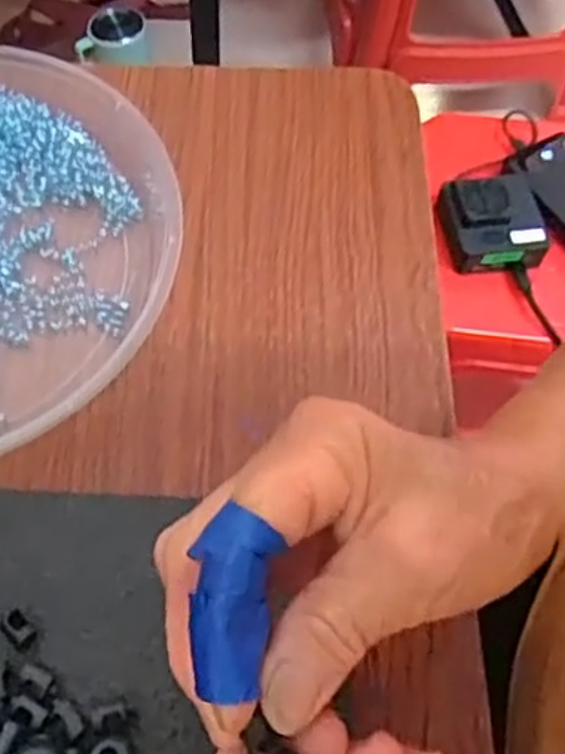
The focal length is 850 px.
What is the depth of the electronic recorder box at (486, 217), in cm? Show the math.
Opposite edges: (439, 223), (546, 223)
True size ≈ 8.9 cm
Size in pixels = 546 − 439 = 107 px
Distance from the camera = focal length × true size ÷ size in pixels = 850 × 8.9 ÷ 107 = 70.7 cm
